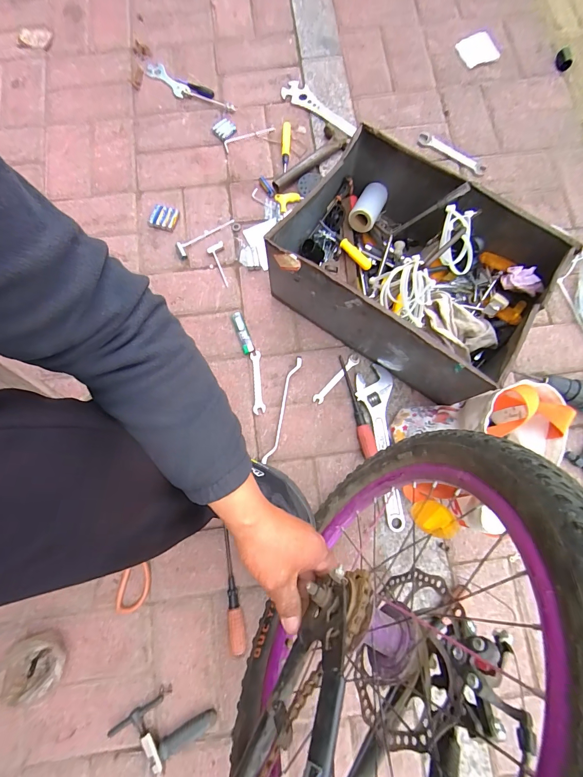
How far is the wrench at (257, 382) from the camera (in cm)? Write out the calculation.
Edges: (253, 352), (259, 415)
True size parallel to the image plane ≈ 12.0 cm
Size in pixels = √((259 - 253)² + (415 - 352)²) = 63 px
Focal length ≈ 330 px
Depth = focal length × true size / size in pixels = 330 × 12.0 / 63 = 62.9 cm
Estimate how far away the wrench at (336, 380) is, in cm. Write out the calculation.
Edges: (358, 356), (314, 403)
True size parallel to the image plane ≈ 12.3 cm
Size in pixels = √((358 - 314)² + (403 - 356)²) = 64 px
Depth = focal length × true size / size in pixels = 330 × 12.3 / 64 = 63.4 cm
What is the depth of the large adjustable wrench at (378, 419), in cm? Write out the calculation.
Edges: (374, 363), (389, 527)
True size parallel to the image plane ≈ 29.5 cm
Size in pixels = √((389 - 374)² + (527 - 363)²) = 165 px
Depth = focal length × true size / size in pixels = 330 × 29.5 / 165 = 59.0 cm
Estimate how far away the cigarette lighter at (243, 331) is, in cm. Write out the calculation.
Edges: (235, 312), (250, 354)
True size parallel to the image plane ≈ 8.8 cm
Size in pixels = √((250 - 235)² + (354 - 312)²) = 45 px
Depth = focal length × true size / size in pixels = 330 × 8.8 / 45 = 64.5 cm
